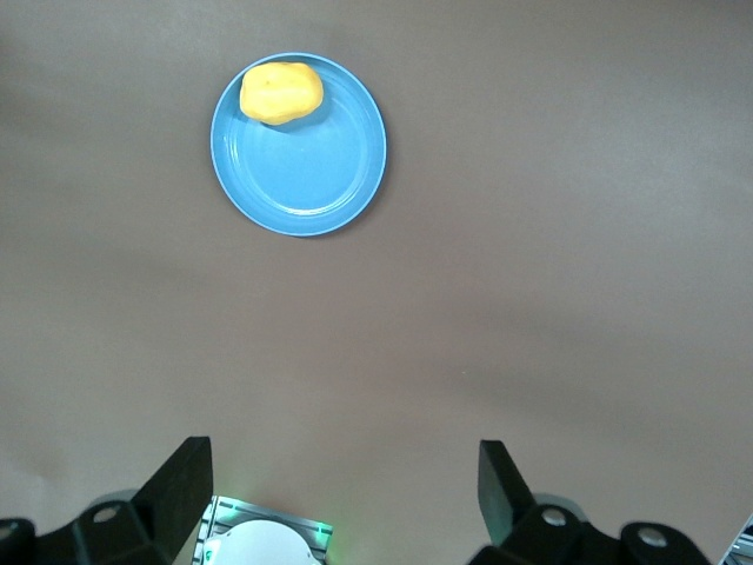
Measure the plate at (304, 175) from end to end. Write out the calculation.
True span ≈ 20.2 cm
Opposite edges: (298, 53), (298, 236)
Span in the image = 236 - 53 = 183 px
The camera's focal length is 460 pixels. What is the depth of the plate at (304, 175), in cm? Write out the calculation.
Distance from the camera = focal length × true span / span in the image = 460 × 20.2 / 183 = 50.8 cm
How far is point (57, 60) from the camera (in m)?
0.517
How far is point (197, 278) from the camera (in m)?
0.583
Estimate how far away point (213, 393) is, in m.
0.629
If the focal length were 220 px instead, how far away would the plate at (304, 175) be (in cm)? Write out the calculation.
Distance from the camera = focal length × true span / span in the image = 220 × 20.2 / 183 = 24.3 cm
